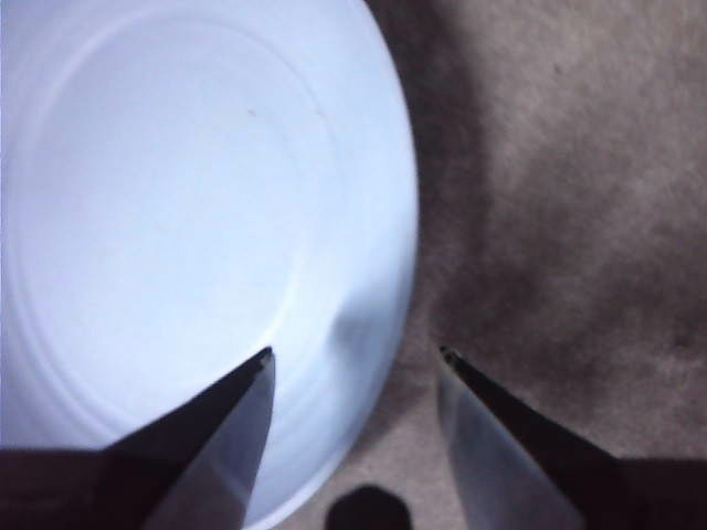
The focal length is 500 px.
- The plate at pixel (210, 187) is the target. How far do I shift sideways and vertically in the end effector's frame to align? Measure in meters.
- left: 0.049 m; up: 0.037 m
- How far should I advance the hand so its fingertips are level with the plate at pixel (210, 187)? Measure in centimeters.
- about 4.6 cm
